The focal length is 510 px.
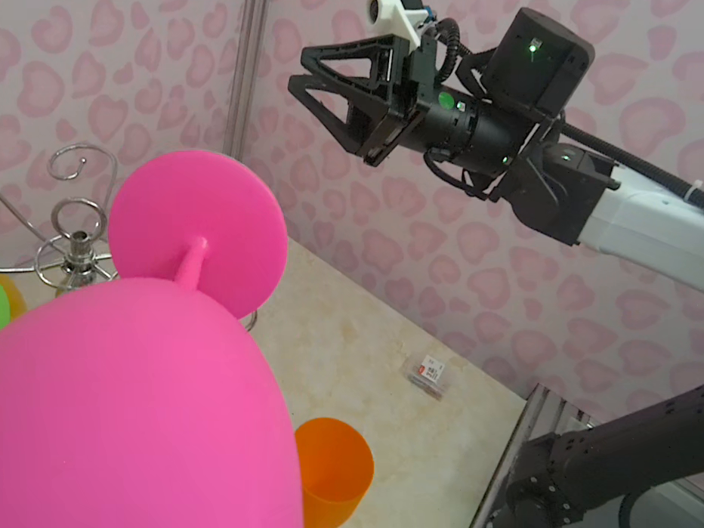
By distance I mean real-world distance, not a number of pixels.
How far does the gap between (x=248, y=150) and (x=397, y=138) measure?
69.7cm

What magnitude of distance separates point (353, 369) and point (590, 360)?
0.386 m

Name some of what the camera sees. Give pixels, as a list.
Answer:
- pink wine glass (78,455)

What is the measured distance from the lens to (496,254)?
884mm

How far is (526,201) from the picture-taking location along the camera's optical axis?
442 mm

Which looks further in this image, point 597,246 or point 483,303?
point 483,303

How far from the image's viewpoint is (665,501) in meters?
0.791

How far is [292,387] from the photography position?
0.727m

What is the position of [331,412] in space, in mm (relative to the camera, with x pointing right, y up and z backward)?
(-33, -198, -716)

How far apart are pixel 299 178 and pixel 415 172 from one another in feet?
0.830

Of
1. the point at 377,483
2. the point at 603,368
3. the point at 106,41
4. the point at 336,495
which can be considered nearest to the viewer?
the point at 336,495

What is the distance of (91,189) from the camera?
2.675ft

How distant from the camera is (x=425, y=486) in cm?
67.6

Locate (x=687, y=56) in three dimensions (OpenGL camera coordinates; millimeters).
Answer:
(407, 238, -682)

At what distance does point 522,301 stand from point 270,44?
0.633m

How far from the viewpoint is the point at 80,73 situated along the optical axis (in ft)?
2.321

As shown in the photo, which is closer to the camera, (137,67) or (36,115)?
(36,115)

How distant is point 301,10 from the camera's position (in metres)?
0.909
